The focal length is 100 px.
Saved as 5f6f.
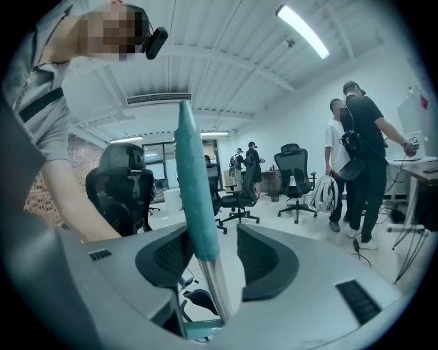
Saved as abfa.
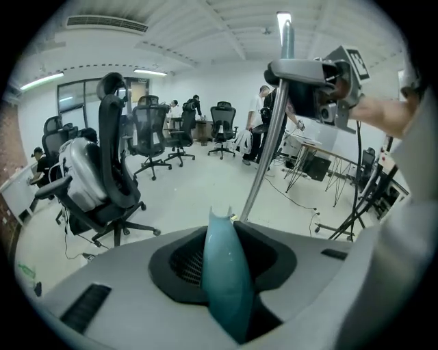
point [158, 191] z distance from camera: 3.9 ft.
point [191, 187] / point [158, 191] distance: 1.5 ft.
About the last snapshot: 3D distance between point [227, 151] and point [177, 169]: 4.1 ft.
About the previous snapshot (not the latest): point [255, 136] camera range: 11.3 ft.
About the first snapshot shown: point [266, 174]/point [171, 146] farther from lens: Point [171, 146].
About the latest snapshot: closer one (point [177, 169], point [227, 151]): Point [177, 169].
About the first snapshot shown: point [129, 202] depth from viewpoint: 1.6 ft.
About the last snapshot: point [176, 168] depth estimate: 5.8 ft.
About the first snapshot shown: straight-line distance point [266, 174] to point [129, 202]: 10.1 ft.
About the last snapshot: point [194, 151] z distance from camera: 8.5 ft.
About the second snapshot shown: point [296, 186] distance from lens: 4.9 ft.
